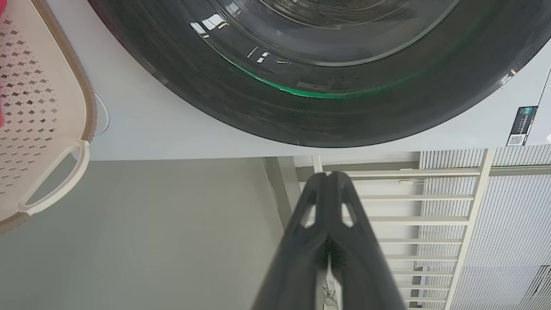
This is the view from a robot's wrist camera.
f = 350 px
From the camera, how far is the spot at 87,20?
Estimated at 43.7 cm.
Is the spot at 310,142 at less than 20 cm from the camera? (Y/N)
N.
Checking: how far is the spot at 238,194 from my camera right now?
Approximately 138.1 cm.
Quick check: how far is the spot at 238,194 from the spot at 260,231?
They're about 33.2 cm apart.
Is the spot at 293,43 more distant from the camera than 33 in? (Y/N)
N.
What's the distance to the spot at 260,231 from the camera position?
Somewhere near 163.1 cm.
